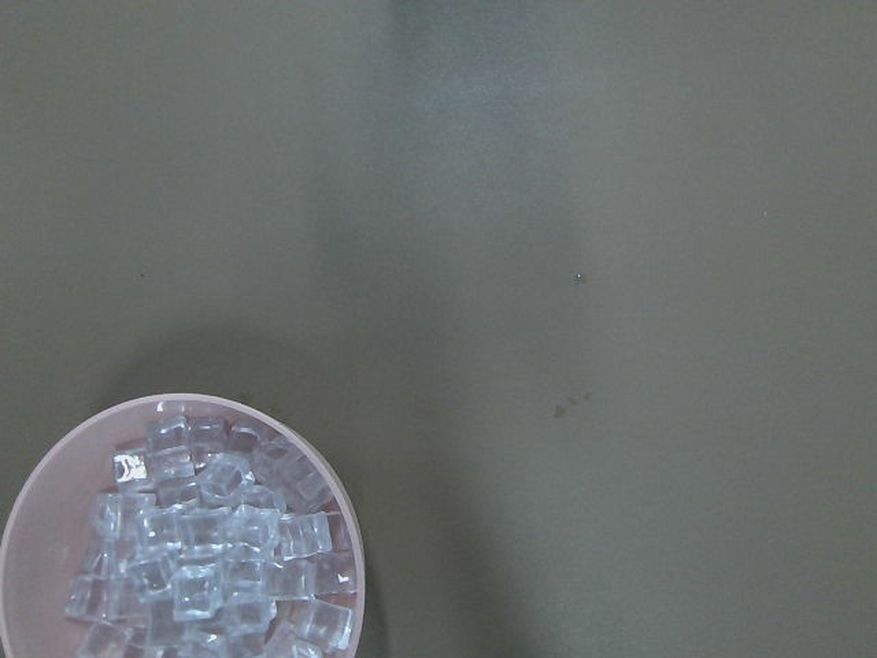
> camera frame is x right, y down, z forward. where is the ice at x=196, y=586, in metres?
-0.132, 0.141, 0.344
